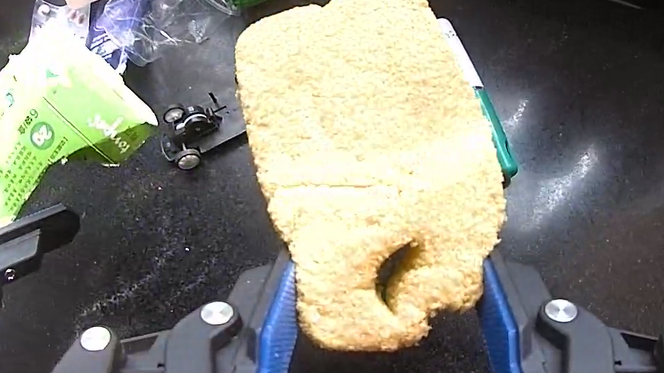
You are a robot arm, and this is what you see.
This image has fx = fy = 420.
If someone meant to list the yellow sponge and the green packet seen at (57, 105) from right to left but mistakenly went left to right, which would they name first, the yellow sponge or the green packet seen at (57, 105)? The green packet.
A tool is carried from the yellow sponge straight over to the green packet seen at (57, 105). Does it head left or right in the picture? Left.
